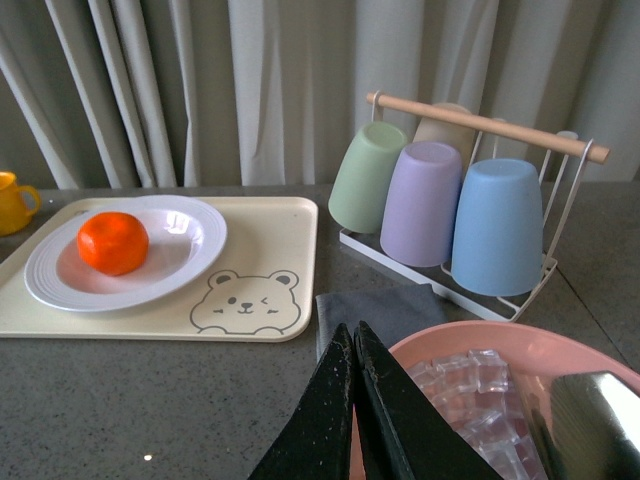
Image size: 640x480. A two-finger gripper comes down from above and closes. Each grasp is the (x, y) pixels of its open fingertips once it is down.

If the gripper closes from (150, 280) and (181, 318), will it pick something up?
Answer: Yes

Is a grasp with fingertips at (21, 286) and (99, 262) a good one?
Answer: No

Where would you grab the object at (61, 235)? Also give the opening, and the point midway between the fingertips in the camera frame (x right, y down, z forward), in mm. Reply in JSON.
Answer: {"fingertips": [[165, 265], [223, 277]], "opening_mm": 78, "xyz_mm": [-148, 31, 464]}

